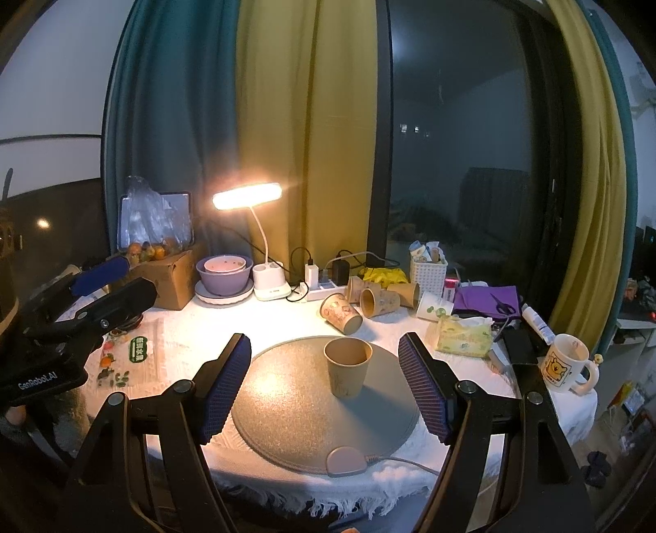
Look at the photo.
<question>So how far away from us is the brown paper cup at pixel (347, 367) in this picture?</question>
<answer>The depth is 13.1 inches.</answer>
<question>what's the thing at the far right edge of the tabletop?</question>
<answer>It's a white mug with a cartoon design on it.</answer>
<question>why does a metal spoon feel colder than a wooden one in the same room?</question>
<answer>Metal conducts heat away from your hand faster than wood does.</answer>
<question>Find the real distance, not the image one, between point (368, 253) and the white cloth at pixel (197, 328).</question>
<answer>About 20.2 inches, straight-line.</answer>
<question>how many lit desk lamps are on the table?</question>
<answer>Just one</answer>
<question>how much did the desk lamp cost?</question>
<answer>Can't tell, the photo doesn't show what the lamp cost.</answer>
